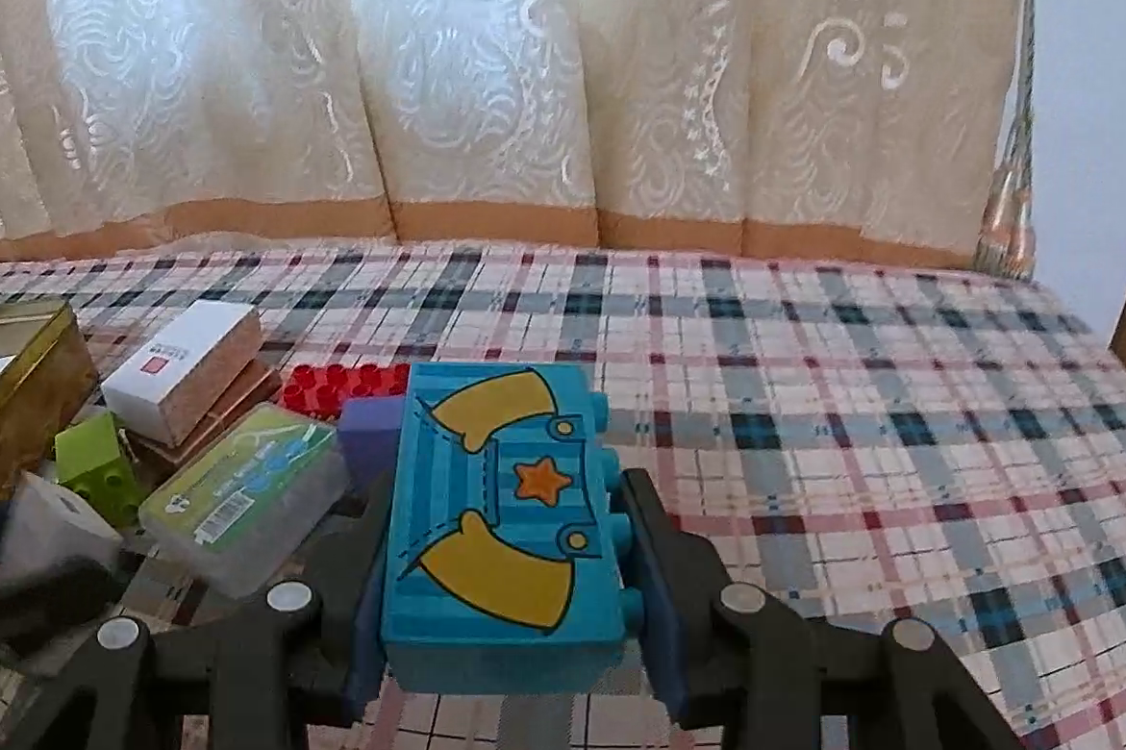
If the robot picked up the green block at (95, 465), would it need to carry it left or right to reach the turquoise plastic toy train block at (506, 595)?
right
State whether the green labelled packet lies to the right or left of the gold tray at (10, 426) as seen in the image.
right
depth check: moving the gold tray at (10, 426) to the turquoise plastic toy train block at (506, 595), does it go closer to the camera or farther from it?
closer
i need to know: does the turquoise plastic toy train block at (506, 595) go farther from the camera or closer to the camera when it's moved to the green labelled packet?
farther
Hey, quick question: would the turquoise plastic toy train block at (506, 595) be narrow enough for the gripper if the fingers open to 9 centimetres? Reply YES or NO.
YES
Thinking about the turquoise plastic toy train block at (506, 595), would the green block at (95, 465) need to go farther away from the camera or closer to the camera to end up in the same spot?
closer
